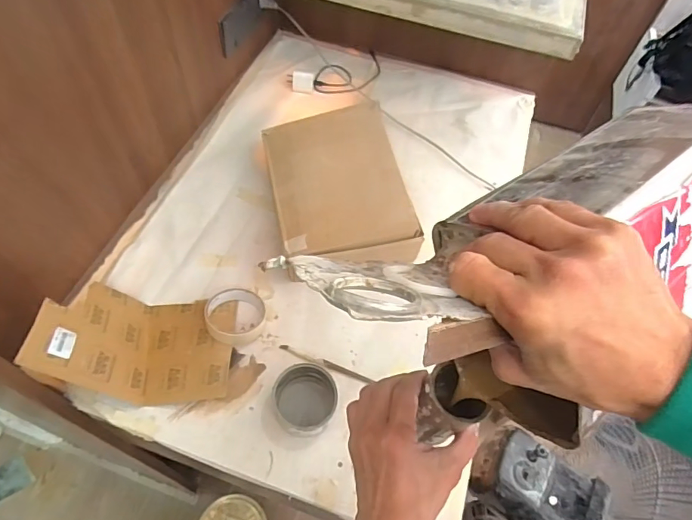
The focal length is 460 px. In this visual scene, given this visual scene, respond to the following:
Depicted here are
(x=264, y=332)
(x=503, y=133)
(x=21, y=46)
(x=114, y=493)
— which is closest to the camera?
(x=21, y=46)

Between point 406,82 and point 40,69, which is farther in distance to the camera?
point 406,82

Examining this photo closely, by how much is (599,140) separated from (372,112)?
0.459 m

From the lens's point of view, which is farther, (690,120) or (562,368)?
(690,120)

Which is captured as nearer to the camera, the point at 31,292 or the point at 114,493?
the point at 31,292

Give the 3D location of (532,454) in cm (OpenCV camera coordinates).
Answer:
(25.3, 26.3, 62.3)

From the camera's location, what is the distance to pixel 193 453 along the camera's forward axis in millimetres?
582

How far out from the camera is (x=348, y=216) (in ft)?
2.276

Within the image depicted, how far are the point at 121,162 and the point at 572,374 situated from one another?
2.279 ft

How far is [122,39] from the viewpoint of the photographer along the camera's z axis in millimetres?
631

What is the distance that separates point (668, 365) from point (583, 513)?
1.648 ft

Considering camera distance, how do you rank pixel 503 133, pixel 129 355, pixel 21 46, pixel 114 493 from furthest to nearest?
pixel 114 493
pixel 503 133
pixel 129 355
pixel 21 46

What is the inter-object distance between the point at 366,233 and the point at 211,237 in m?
0.262

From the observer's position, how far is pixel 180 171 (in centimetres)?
82.0

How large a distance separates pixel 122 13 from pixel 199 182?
0.273 metres

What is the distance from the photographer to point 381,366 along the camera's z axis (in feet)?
2.141

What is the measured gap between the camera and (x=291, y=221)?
0.691m

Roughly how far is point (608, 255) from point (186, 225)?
678 mm

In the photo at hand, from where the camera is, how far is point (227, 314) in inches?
26.38

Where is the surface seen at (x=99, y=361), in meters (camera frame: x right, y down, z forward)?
(-0.303, 0.125, 0.566)

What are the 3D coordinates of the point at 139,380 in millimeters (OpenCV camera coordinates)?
(-274, 160, 611)

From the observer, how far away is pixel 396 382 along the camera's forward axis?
1.291 ft

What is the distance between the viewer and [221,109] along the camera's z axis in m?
0.918
